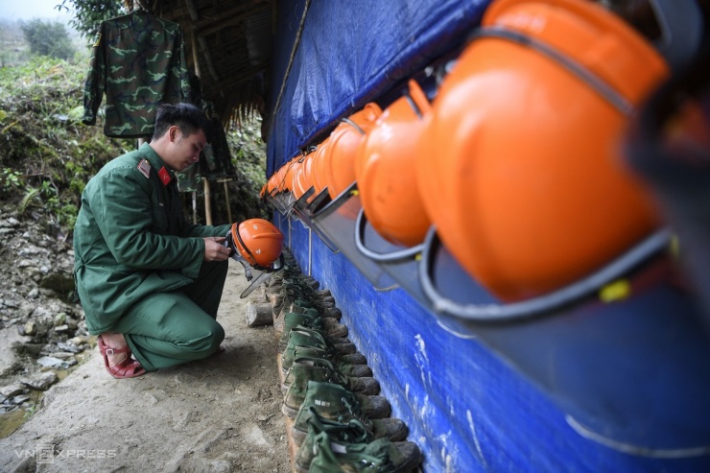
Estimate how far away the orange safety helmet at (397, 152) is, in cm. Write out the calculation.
Edges: (410, 80), (411, 246)
Actual size ≈ 29.3 cm
Apparent size = √((411 - 410)² + (246 - 80)²) = 166 px
Focal length ≈ 410 px
Depth = focal length · actual size / apparent size = 410 · 29.3 / 166 = 72.4 cm
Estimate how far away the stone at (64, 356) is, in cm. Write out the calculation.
Edges: (51, 354), (74, 356)
Actual size ≈ 21.1 cm
Apparent size = √((74 - 51)² + (356 - 354)²) = 23 px
Depth = focal length · actual size / apparent size = 410 · 21.1 / 23 = 376.1 cm
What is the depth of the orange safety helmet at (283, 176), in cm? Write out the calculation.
Edges: (287, 161), (278, 191)
Actual size ≈ 24.2 cm
Apparent size = √((287 - 278)² + (191 - 161)²) = 31 px
Depth = focal length · actual size / apparent size = 410 · 24.2 / 31 = 320.1 cm
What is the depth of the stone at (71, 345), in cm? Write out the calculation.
Edges: (56, 344), (82, 348)
Actual size ≈ 25.4 cm
Apparent size = √((82 - 56)² + (348 - 344)²) = 26 px
Depth = focal length · actual size / apparent size = 410 · 25.4 / 26 = 400.5 cm
